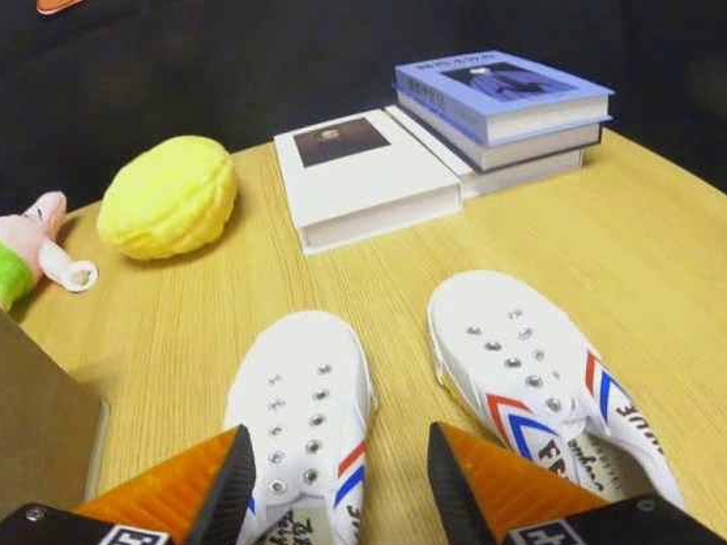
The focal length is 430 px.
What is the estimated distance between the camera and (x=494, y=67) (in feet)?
1.464

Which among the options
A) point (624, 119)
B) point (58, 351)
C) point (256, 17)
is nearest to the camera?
point (58, 351)

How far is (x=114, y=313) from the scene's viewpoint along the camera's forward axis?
1.199 feet

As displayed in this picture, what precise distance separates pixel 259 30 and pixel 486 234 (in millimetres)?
536

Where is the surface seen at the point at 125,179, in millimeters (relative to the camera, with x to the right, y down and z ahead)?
(-228, -102, 359)

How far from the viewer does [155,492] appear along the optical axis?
0.092 metres

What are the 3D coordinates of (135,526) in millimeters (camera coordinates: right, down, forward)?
(-53, 71, 74)

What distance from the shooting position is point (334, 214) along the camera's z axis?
36.9 cm

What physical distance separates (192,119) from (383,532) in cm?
71.8

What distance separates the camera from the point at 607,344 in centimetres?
24.9

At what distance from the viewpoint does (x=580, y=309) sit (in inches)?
10.86

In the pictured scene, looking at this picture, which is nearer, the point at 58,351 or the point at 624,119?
the point at 58,351

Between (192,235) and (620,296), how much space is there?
375 millimetres

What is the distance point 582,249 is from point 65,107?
791 mm

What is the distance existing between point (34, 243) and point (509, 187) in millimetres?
548

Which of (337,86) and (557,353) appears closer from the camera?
(557,353)

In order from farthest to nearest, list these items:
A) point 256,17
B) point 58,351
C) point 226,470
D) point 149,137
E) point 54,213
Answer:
point 149,137, point 256,17, point 54,213, point 58,351, point 226,470

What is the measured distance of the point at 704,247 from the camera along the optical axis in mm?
287

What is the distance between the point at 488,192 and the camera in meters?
0.402

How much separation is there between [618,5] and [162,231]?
960 mm

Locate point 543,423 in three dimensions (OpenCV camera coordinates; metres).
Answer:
(0.083, 0.080, 0.173)

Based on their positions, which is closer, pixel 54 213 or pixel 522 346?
pixel 522 346

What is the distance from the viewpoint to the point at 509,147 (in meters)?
0.360
